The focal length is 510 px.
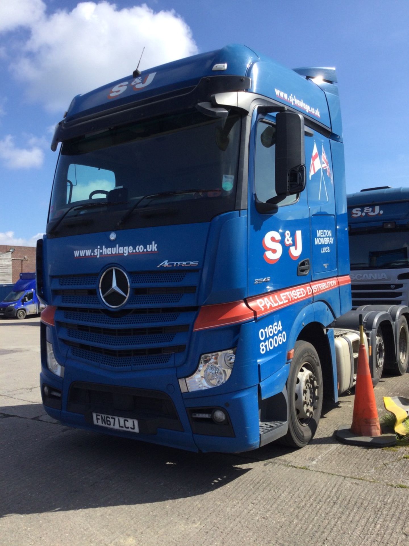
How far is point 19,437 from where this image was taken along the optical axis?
17.6 feet

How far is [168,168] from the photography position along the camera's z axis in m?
4.10

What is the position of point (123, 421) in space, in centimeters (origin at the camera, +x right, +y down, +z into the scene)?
(-65, 119, 407)

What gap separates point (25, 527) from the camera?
337 cm

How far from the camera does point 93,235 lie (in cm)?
430

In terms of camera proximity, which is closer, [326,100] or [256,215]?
[256,215]

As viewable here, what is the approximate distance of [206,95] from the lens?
3.89 meters

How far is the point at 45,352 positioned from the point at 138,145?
6.90 feet

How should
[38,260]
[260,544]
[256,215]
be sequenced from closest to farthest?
[260,544], [256,215], [38,260]

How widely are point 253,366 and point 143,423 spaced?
0.99m

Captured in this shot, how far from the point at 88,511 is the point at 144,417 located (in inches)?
30.2

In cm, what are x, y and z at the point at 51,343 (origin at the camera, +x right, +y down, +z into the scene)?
(-139, 64, 465)

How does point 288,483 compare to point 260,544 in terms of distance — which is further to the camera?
point 288,483

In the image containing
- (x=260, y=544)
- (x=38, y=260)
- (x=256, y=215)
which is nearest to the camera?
(x=260, y=544)

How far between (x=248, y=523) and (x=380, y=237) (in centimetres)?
683

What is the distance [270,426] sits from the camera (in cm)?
398

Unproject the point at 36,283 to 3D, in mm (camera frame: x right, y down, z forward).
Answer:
(-1616, 100, 4906)

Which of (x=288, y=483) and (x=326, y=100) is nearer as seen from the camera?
(x=288, y=483)

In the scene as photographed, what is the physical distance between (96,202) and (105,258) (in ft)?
1.90

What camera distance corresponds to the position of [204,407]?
3.75 meters

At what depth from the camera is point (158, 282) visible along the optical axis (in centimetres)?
390

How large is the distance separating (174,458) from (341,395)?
10.4 feet

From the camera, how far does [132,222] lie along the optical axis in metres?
4.08
